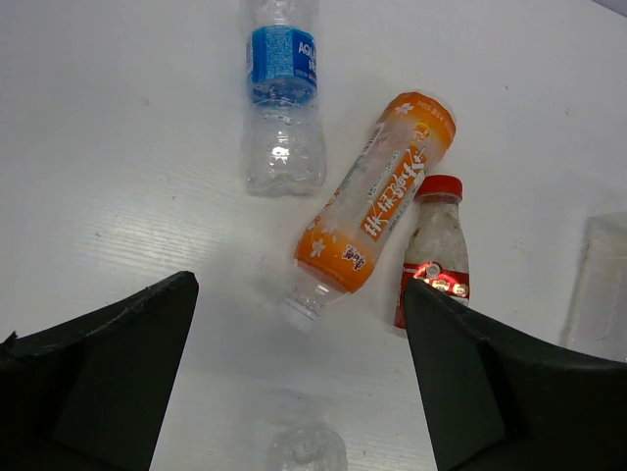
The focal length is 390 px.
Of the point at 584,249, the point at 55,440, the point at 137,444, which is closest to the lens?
the point at 55,440

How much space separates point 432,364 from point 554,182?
0.39 m

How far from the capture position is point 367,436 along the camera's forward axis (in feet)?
1.12

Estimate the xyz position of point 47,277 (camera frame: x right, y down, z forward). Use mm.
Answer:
(-201, 29, 288)

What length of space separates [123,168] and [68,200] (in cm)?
4.8

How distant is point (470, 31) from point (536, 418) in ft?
1.42

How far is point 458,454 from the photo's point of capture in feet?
0.30

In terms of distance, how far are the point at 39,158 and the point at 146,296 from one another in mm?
252

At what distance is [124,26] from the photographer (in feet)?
1.03

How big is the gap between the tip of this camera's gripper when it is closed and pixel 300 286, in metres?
0.15

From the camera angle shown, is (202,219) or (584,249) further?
(584,249)

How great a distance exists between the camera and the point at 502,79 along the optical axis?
40.2 centimetres

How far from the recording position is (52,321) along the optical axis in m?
0.29

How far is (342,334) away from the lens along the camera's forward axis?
342mm

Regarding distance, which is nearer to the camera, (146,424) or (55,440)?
(55,440)

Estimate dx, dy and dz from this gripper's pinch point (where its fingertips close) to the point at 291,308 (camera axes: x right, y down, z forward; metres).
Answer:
(-0.011, 0.035, 0.140)

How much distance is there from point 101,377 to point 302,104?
0.27 m

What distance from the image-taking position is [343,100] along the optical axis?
356 millimetres

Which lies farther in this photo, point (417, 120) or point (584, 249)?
point (584, 249)

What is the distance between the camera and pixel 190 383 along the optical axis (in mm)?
308

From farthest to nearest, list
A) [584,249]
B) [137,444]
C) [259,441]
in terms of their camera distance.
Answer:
[584,249] > [259,441] > [137,444]

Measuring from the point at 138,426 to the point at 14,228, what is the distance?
25.9 cm

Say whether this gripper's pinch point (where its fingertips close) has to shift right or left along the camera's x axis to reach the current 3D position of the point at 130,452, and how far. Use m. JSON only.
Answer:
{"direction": "left", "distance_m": 0.042}

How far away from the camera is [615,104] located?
438 millimetres

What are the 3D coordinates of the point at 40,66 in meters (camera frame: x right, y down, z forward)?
(-0.213, -0.134, 0.297)

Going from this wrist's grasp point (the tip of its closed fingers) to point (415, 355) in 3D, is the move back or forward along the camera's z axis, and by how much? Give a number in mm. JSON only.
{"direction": "back", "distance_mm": 19}

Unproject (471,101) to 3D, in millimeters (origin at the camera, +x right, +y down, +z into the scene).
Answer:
(162, -140, 390)
